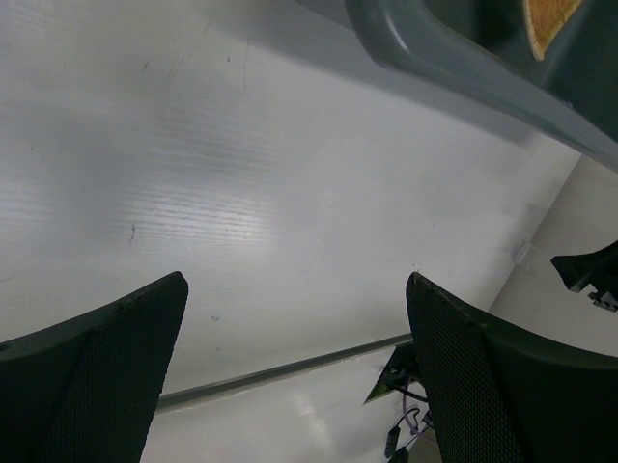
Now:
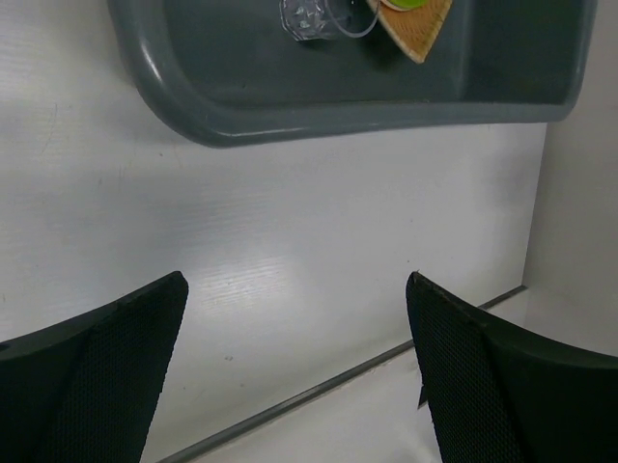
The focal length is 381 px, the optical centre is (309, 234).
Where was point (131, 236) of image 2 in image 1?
[158, 149]
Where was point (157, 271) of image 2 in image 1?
[174, 201]
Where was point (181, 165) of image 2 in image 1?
[244, 81]
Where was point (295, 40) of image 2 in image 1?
out of view
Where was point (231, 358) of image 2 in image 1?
[217, 318]
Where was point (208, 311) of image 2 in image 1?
[212, 262]
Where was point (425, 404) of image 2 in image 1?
[372, 400]
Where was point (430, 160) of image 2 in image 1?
[473, 168]
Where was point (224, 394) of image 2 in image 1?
[197, 354]
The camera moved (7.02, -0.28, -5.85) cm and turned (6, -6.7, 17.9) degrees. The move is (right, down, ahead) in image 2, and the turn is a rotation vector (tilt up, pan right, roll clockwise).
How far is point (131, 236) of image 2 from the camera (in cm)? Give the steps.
Same point in image 1: (158, 149)
Lens distortion: small
Corrected for the turn = (158, 149) rotated by (-6, 6.7, -17.9) degrees = (197, 233)
Parallax in x = 197 - 131 = 66 px
Pixels from centre = 197 - 309 = -112 px
Depth = (focal length * move right - pixels from centre * move ahead) / parallax = (381 * 7.02 - (-112) * (-5.85)) / 66 = (2674.62 - 655.2) / 66 = 2019.42 / 66 = 30.6 cm
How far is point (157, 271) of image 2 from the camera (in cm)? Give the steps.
Same point in image 1: (174, 201)
Lens distortion: small
Corrected for the turn = (174, 201) rotated by (-6, 6.7, -17.9) degrees = (224, 276)
Parallax in x = 224 - 157 = 67 px
Pixels from centre = 224 - 309 = -85 px
Depth = (focal length * move right - pixels from centre * move ahead) / parallax = (381 * 7.02 - (-85) * (-5.85)) / 67 = (2674.62 - 497.25) / 67 = 2177.37 / 67 = 32.5 cm
